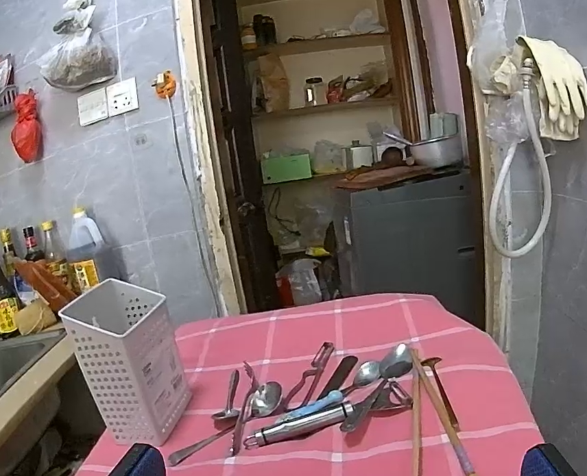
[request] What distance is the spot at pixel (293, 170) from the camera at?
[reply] Depth: 215.9 centimetres.
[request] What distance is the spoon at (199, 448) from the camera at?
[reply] Depth: 39.3 centimetres.
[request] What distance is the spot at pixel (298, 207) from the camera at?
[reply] Depth: 228.7 centimetres.
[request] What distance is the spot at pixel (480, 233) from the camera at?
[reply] Depth: 109.0 centimetres.
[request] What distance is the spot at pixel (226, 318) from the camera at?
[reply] Depth: 71.9 centimetres.
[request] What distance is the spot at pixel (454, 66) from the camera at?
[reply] Depth: 155.1 centimetres.
